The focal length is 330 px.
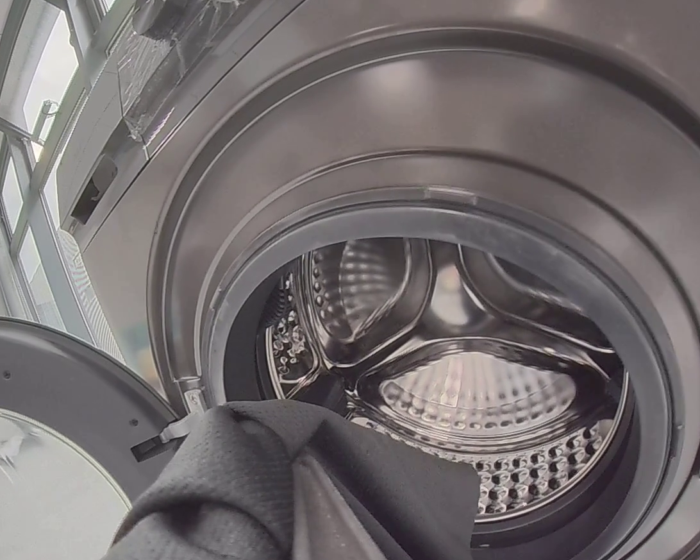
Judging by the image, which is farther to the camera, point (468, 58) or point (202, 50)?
point (202, 50)

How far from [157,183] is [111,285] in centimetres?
15.1

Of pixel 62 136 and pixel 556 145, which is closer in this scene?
pixel 556 145

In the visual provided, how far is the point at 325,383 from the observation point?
53.0 cm

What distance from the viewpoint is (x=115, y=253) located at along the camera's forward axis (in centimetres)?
26.3

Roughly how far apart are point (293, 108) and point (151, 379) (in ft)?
0.984

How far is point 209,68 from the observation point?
0.159 m

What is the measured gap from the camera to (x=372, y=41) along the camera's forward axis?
13.0cm

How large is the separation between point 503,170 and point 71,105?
229.6 centimetres

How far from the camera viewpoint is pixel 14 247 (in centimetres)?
224.1

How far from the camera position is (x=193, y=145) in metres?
0.186

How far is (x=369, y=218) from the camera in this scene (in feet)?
0.524

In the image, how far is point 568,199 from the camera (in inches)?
5.04

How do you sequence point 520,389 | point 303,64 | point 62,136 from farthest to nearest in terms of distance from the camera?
point 62,136 > point 520,389 > point 303,64

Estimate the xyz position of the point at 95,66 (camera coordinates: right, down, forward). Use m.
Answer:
(-1.208, -1.100, 1.157)

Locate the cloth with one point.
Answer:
(215, 551)

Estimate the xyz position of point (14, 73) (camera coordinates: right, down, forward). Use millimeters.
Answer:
(-2247, -1505, 1309)

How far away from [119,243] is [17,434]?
0.678 ft
